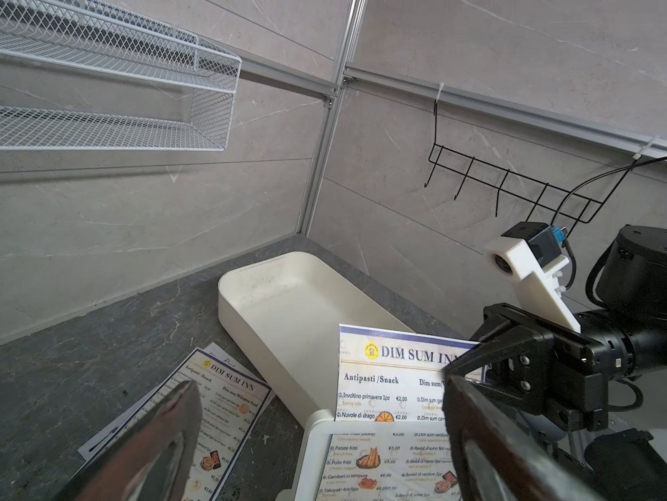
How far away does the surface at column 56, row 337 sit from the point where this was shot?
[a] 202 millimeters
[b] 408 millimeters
b
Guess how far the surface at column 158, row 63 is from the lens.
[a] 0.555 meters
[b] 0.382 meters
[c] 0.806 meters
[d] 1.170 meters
b
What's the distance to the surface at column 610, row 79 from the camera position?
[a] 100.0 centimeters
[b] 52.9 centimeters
b
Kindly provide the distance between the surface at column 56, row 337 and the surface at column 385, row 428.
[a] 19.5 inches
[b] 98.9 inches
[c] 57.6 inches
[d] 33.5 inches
a
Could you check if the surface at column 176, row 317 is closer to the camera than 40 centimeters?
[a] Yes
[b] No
b
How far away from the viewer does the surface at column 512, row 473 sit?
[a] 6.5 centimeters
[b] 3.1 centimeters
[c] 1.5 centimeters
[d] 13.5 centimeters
a
